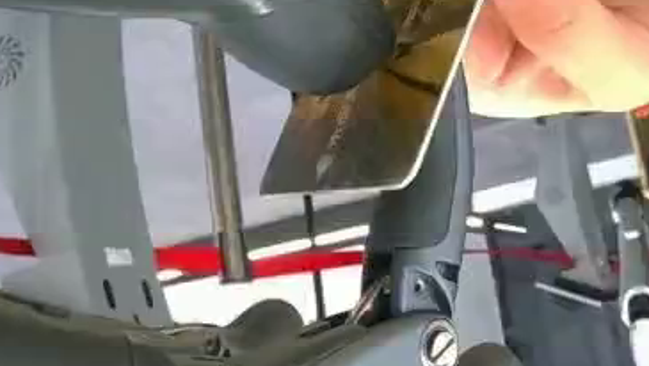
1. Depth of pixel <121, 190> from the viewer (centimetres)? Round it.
Approx. 135 cm.
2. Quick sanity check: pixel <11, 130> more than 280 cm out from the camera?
No.
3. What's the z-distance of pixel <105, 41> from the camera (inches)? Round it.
Approx. 56 in.
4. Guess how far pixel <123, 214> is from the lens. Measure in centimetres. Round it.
Approx. 133 cm.
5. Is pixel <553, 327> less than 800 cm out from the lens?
Yes.
